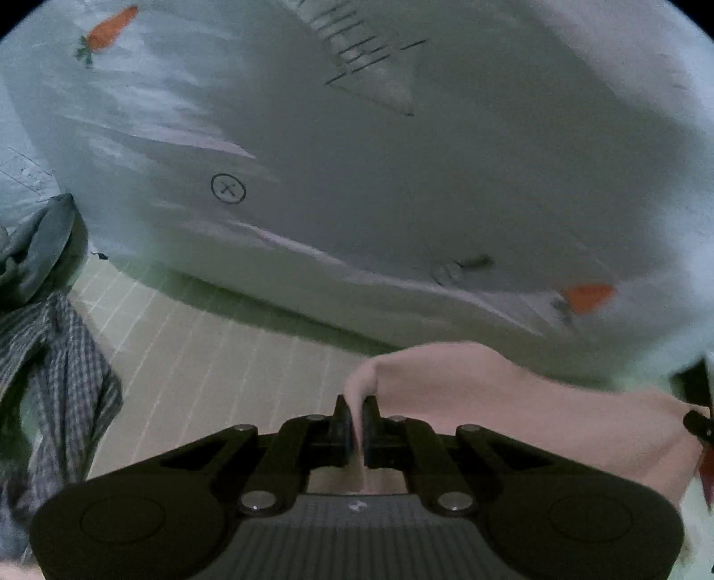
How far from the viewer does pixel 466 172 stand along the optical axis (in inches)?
7.26

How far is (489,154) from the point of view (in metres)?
0.171

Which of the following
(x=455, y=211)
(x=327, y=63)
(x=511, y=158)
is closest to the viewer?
(x=327, y=63)

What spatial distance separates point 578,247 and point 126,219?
429 millimetres

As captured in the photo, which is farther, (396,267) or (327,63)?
(396,267)

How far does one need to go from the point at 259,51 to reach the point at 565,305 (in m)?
0.303

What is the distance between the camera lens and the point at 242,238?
253 mm

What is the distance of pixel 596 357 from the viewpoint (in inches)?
12.31

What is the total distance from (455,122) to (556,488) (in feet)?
0.593

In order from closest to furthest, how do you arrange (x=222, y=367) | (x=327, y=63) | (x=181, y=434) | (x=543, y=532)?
(x=543, y=532) → (x=327, y=63) → (x=181, y=434) → (x=222, y=367)

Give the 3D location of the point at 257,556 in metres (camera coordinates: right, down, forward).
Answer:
(-0.017, 0.039, 0.042)

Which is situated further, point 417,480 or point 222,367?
point 222,367

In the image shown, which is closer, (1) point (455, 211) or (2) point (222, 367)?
(1) point (455, 211)

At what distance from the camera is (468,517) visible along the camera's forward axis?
0.053 meters

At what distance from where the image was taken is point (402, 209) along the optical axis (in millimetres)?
214

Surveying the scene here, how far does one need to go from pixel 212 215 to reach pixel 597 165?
0.945ft

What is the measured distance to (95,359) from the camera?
0.241 metres

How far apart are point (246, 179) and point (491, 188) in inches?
6.57

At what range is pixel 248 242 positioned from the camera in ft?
0.840

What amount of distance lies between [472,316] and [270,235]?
0.182m

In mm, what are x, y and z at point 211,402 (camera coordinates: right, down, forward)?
(-136, 76, 272)

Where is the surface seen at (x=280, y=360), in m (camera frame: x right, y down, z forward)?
(-0.081, 0.042, 0.320)

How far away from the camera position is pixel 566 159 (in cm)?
16.1
